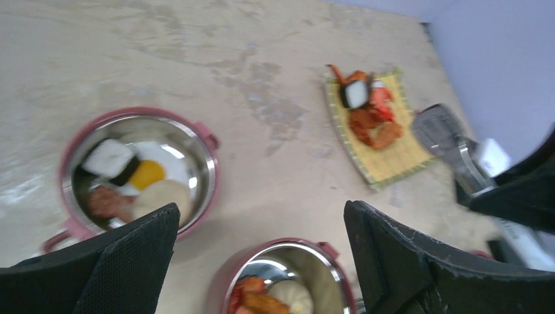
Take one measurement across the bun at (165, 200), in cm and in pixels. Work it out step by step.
Real size ≈ 5.4 cm
Endpoints: (137, 197), (191, 203)
Apparent size = √((191 - 137)² + (203 - 197)²) = 54 px
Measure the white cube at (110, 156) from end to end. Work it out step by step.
Real size ≈ 4.0 cm
Endpoints: (96, 174), (121, 143)
Apparent size = √((121 - 96)² + (174 - 143)²) = 40 px
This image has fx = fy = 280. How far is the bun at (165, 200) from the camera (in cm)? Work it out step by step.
Depth = focal length · real size / apparent size = 280 · 5.4 / 54 = 28.0 cm
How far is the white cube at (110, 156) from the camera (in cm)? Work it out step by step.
Depth = focal length · real size / apparent size = 280 · 4.0 / 40 = 28.0 cm
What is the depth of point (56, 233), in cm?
28.0
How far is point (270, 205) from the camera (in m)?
0.393
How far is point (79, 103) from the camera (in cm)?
33.0
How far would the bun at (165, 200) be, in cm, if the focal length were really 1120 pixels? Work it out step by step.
Depth = focal length · real size / apparent size = 1120 · 5.4 / 54 = 112.0 cm
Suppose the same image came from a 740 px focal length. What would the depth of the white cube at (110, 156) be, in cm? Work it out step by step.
Depth = focal length · real size / apparent size = 740 · 4.0 / 40 = 74.0 cm
